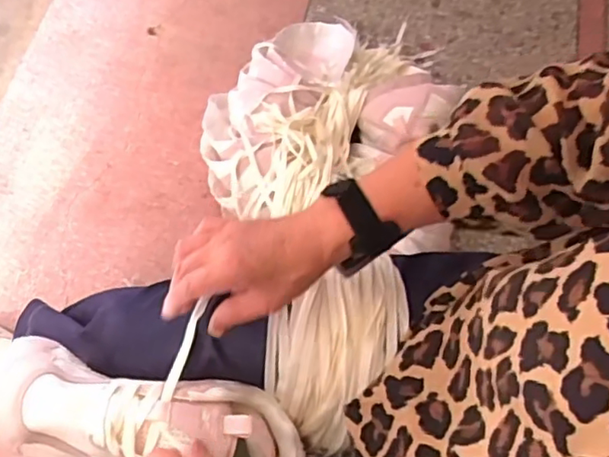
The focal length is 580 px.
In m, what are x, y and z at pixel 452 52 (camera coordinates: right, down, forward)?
(0.287, -0.351, 1.161)

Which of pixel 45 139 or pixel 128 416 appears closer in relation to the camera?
pixel 128 416

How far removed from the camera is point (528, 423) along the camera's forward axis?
302 mm

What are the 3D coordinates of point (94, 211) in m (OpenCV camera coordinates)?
(-0.358, -0.029, 0.943)

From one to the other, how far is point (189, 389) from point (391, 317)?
0.571ft

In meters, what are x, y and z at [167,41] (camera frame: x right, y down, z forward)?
(-0.271, -0.370, 1.086)

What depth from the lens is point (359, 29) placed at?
1.148m

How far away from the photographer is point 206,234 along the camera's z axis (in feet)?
1.489

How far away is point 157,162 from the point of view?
100.2 centimetres

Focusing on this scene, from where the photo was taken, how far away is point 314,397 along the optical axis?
0.499 m

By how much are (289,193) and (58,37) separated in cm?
61.0

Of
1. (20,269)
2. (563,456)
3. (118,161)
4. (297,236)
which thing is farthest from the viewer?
(118,161)

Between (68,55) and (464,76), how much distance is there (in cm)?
77.8

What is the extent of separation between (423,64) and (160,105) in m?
0.512

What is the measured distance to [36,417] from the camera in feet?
1.400

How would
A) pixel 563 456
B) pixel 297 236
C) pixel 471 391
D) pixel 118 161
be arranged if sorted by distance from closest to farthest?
1. pixel 563 456
2. pixel 471 391
3. pixel 297 236
4. pixel 118 161

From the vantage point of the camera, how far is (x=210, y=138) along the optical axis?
2.953ft

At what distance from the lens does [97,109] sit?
100.7 cm

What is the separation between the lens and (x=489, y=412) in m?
0.344

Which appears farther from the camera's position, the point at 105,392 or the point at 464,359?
the point at 105,392

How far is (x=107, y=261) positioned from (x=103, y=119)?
0.883 feet

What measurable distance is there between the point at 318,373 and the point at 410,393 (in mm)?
89

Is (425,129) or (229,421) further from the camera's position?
(425,129)
